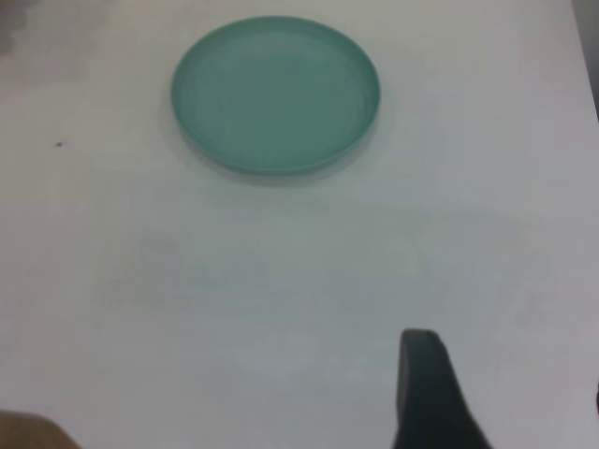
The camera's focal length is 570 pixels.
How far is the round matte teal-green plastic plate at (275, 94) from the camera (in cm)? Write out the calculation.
True span ~ 20.3 cm
Edge pixels: (172, 95), (379, 95)
Span in pixels = 379 - 172 = 207 px
Distance from the camera = focal length * true span / span in pixels = 570 * 20.3 / 207 = 55.9 cm
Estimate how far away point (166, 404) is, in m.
0.43
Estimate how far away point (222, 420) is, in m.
0.42
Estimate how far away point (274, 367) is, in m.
0.44
